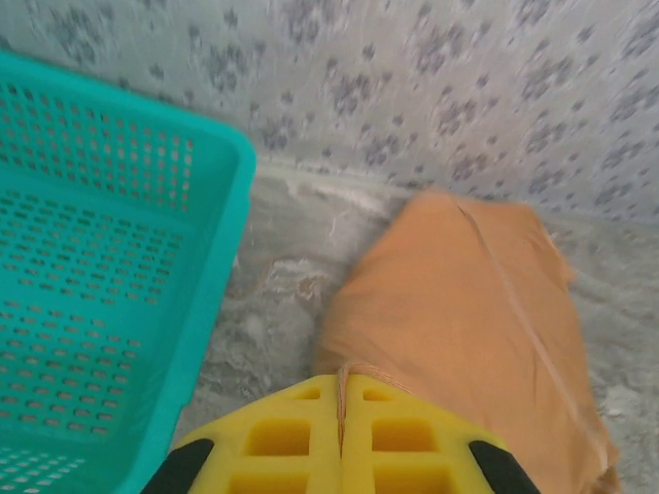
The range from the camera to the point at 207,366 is 32 cm.
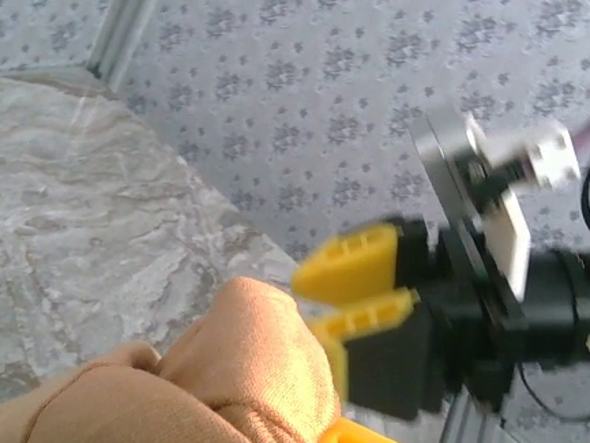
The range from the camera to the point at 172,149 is 77 cm.
